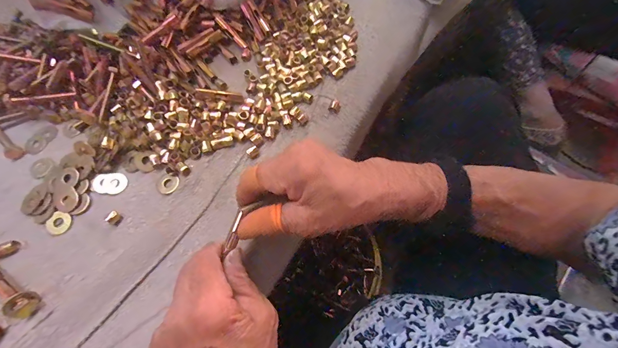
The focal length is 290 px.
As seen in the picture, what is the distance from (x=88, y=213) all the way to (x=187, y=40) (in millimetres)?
204

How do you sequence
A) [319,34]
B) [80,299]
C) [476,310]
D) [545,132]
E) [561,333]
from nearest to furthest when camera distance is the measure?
[561,333] → [80,299] → [476,310] → [319,34] → [545,132]

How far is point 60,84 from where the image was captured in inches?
11.82

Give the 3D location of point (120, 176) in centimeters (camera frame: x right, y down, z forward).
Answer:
(-18.1, 0.2, 27.8)

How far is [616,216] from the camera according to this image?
0.693 ft

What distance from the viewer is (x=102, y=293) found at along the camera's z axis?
231 millimetres

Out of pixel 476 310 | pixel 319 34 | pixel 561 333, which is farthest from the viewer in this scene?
pixel 319 34

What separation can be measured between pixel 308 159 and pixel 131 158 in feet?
0.621

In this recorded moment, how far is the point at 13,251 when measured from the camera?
0.249 m

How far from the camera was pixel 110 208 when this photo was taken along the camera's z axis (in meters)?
0.267

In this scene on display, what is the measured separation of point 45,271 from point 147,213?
91 mm

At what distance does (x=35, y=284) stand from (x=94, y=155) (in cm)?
11.8

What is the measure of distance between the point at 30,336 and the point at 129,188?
0.129m

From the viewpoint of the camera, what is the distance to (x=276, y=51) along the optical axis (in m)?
0.326

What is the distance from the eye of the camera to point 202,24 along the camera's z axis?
0.329 m

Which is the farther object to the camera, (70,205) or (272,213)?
(70,205)

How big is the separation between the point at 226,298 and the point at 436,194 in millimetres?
167

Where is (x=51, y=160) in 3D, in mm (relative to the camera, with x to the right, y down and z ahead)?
(-255, -13, 287)

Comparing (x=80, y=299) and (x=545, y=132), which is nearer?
(x=80, y=299)

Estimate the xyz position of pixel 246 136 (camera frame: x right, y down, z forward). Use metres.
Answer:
(-0.061, -0.037, 0.285)

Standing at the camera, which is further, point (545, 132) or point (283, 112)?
point (545, 132)

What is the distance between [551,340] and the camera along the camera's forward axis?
0.200 metres

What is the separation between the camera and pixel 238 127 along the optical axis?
0.951ft
